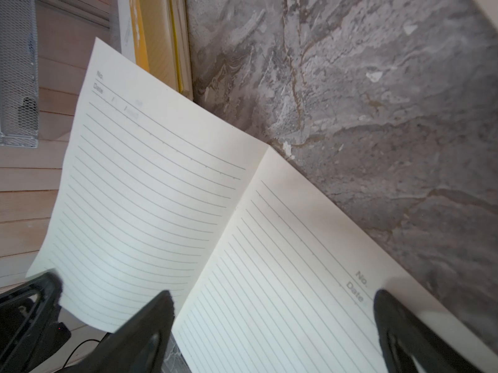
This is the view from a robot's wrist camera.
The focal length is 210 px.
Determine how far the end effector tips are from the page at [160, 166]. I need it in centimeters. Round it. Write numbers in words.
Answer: eleven centimetres
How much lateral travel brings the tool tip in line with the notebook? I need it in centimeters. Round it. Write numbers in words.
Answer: left seven centimetres
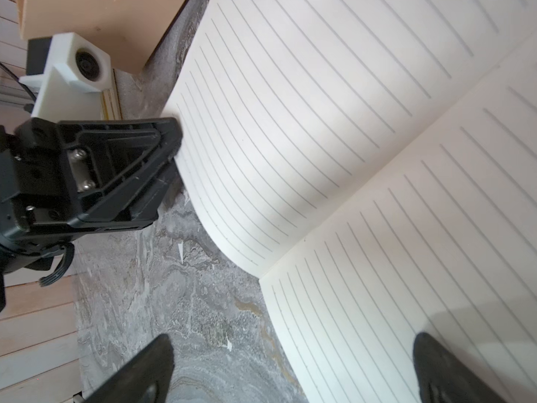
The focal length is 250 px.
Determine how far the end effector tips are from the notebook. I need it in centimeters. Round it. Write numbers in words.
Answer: nine centimetres
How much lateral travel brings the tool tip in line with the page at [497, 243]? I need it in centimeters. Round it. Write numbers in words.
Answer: right seven centimetres
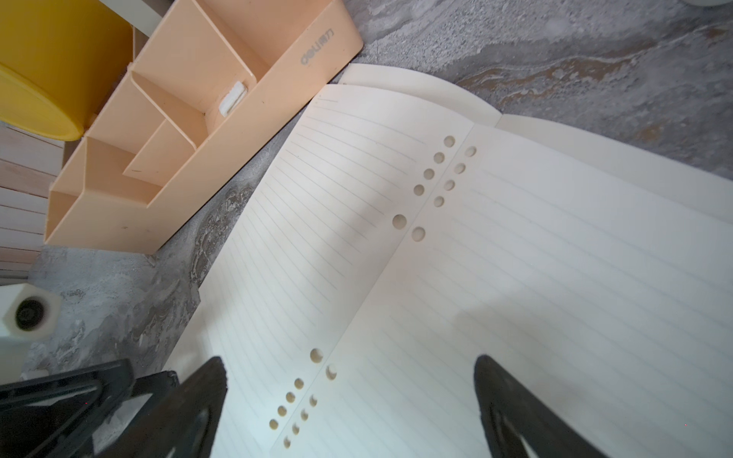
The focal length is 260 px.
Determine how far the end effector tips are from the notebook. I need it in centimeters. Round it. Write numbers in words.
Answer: nine centimetres
